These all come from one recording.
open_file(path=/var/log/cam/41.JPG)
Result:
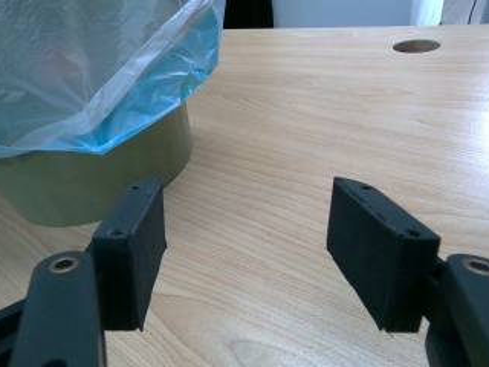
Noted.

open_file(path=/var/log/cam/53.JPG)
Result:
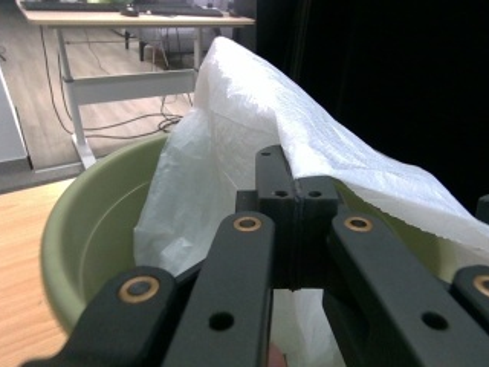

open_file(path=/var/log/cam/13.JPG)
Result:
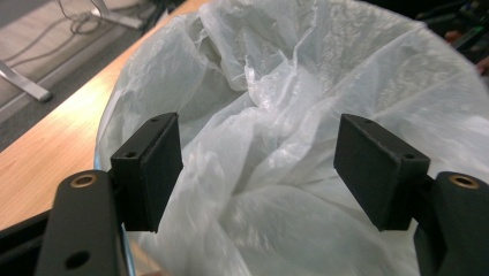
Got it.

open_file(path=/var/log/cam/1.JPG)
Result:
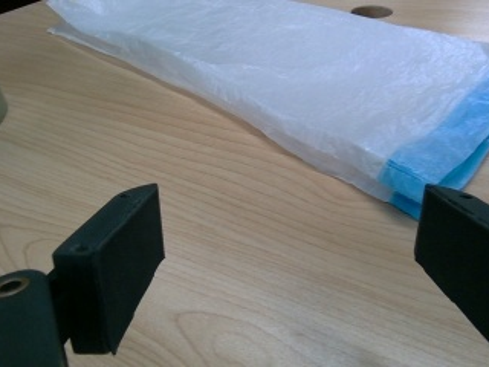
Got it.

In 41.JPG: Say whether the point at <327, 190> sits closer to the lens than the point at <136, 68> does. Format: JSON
{"result": false}
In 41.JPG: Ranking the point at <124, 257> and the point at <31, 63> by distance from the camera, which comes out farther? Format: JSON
{"result": "point at <31, 63>"}
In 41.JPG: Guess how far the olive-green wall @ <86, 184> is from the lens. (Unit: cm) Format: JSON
{"result_cm": 21.4}
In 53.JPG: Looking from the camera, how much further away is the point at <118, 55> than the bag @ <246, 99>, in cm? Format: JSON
{"result_cm": 355.9}
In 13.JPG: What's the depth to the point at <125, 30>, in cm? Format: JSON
{"result_cm": 171.6}
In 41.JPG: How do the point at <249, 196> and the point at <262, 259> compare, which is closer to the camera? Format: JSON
{"result": "point at <262, 259>"}
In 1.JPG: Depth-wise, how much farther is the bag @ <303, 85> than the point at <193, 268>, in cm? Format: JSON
{"result_cm": 11.7}
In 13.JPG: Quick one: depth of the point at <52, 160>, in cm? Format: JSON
{"result_cm": 37.6}
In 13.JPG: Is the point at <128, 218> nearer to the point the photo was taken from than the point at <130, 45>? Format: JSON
{"result": true}
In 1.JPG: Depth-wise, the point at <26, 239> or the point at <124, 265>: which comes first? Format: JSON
{"result": "point at <124, 265>"}
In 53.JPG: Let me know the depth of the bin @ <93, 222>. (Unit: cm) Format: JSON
{"result_cm": 20.5}
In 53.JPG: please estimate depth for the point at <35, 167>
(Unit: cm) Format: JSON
{"result_cm": 170.5}
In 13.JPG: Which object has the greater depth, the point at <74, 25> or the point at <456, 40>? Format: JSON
{"result": "point at <74, 25>"}
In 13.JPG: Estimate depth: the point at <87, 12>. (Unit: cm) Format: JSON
{"result_cm": 189.0}
